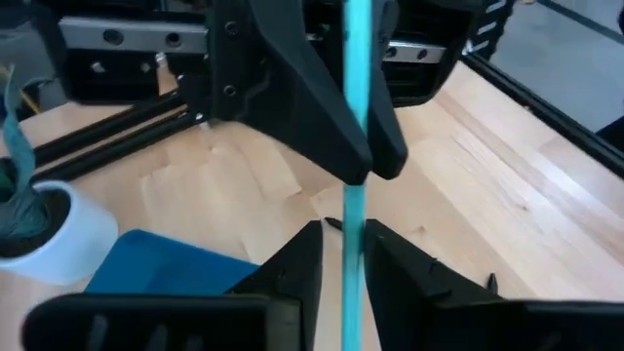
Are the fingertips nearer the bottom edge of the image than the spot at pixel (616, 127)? Yes.
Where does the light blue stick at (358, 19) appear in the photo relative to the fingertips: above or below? The light blue stick at (358, 19) appears above the fingertips in the photo.
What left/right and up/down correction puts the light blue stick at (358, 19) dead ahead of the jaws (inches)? Shift 0.1 in right and 2.7 in up.
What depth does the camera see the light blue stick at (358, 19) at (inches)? Roughly 3.6 in from the viewpoint.
